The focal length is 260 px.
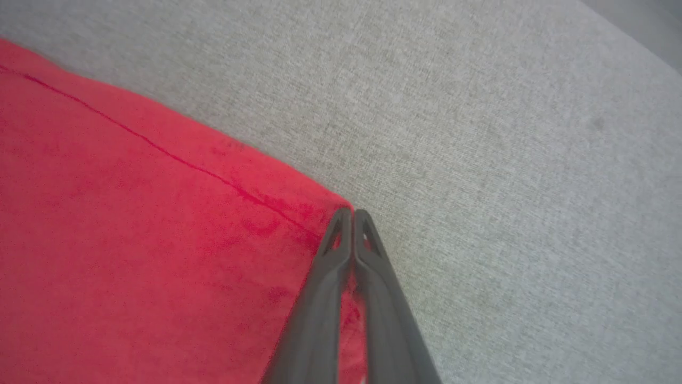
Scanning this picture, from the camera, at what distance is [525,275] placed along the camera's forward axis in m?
0.131

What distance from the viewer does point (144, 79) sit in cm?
11.4

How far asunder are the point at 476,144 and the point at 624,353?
14.5cm

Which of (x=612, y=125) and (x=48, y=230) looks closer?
(x=48, y=230)

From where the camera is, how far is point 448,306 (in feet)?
0.406

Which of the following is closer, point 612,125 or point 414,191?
point 414,191

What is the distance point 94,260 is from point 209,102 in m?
0.080

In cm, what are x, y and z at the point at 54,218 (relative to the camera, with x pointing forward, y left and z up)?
(10.1, 11.7, -1.1)

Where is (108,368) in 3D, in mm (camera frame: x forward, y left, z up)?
(100, 93, -71)

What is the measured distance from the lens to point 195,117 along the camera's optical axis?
0.380ft

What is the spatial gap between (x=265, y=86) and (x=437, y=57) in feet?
0.297

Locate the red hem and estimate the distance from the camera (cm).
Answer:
(298, 223), 11.4 cm

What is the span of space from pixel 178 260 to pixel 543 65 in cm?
21.5

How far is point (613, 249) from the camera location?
142mm

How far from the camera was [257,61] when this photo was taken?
0.123 meters

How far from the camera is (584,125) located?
0.489ft

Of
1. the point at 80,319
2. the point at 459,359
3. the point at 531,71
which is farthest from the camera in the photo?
the point at 531,71

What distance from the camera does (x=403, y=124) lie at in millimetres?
130
